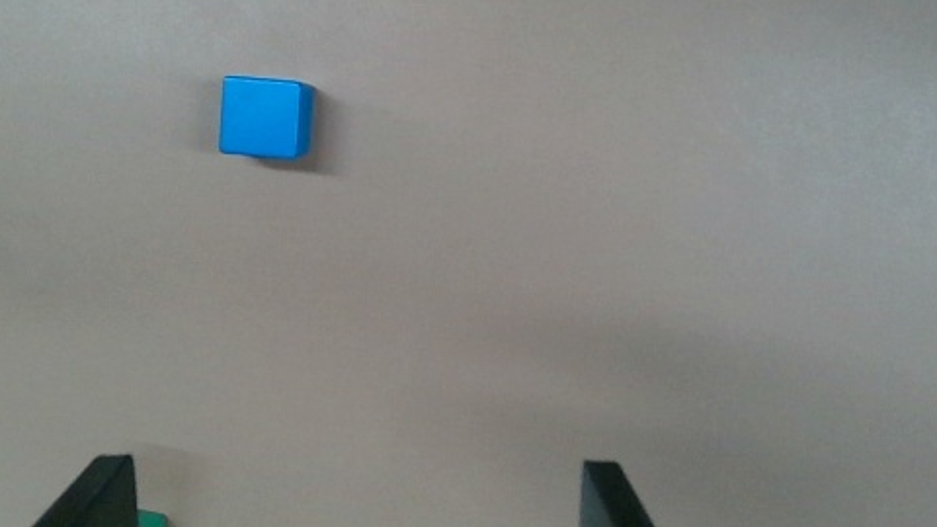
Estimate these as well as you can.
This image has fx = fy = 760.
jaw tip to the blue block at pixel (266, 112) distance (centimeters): 34.0
